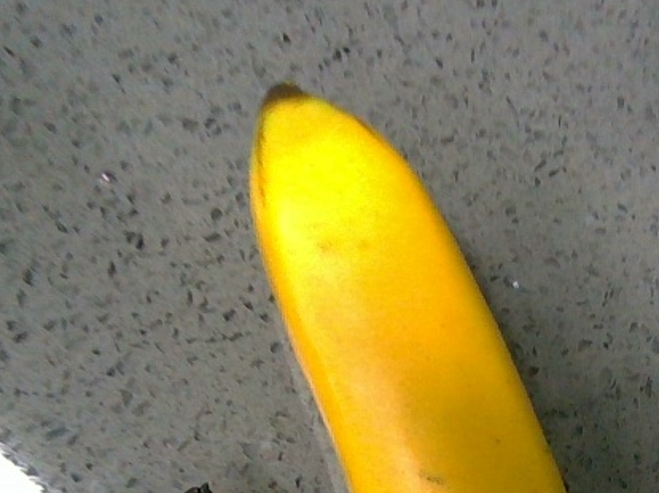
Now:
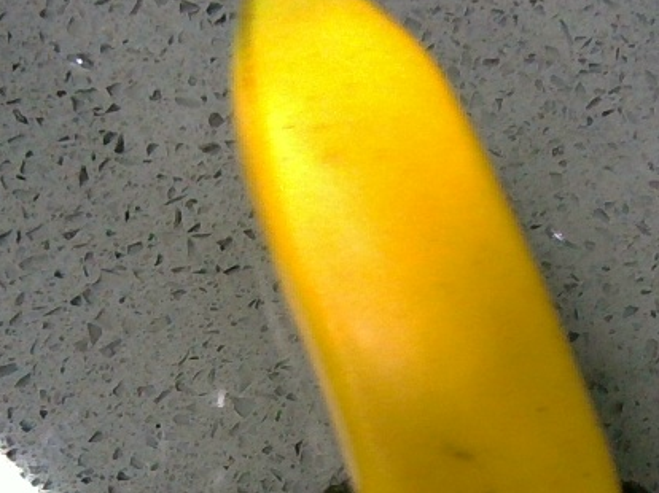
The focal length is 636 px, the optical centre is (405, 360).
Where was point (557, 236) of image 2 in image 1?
[514, 284]
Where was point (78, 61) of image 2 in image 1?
[104, 177]
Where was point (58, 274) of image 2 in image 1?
[95, 351]
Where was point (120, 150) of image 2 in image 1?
[140, 246]
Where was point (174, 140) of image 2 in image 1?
[183, 234]
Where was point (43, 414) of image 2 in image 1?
[89, 466]
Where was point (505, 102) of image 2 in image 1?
[461, 174]
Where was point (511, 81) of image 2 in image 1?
[465, 155]
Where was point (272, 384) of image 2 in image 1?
[274, 429]
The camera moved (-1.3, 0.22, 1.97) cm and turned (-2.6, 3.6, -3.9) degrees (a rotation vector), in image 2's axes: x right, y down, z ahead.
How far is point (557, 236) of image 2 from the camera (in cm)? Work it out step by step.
In image 1: (514, 284)
Lens distortion: small
With the camera's turn undone = (514, 284) rotated by (2.6, -3.6, 3.9) degrees = (480, 262)
Shift in x = 480 - 557 = -77 px
Pixels from centre = 480 - 405 = 75 px
Depth = (focal length * move right - pixels from centre * move ahead) / shift = (636 * (-1.3) - 75 * 1.97) / (-77) = (-826.8 - 147.75) / (-77) = -974.55 / (-77) = 12.7 cm
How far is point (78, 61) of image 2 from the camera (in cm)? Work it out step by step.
In image 1: (104, 177)
Lens distortion: small
With the camera's turn undone = (104, 177) rotated by (2.6, -3.6, 3.9) degrees = (63, 116)
Shift in y = 116 - 61 = 55 px
Pixels from centre = 116 - 360 = -244 px
Depth = (focal length * move down - pixels from centre * move ahead) / shift = (636 * 0.22 - (-244) * 1.97) / 55 = (139.92 - (-480.68)) / 55 = 620.6 / 55 = 11.3 cm
